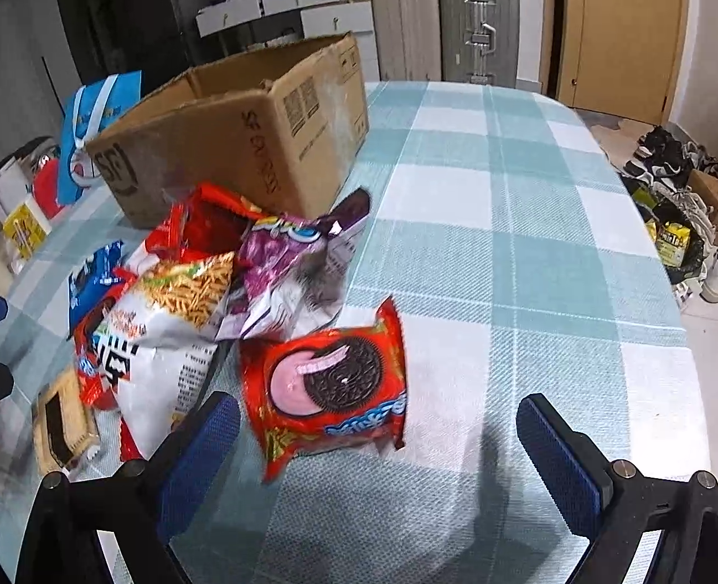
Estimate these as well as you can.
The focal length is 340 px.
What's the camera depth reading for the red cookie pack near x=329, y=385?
0.118 m.
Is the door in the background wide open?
No, it looks closed.
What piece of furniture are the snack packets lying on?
Table
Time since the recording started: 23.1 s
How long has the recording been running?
The recording has been running for 23.1 seconds.
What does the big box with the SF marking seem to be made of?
Corrugated cardboard.
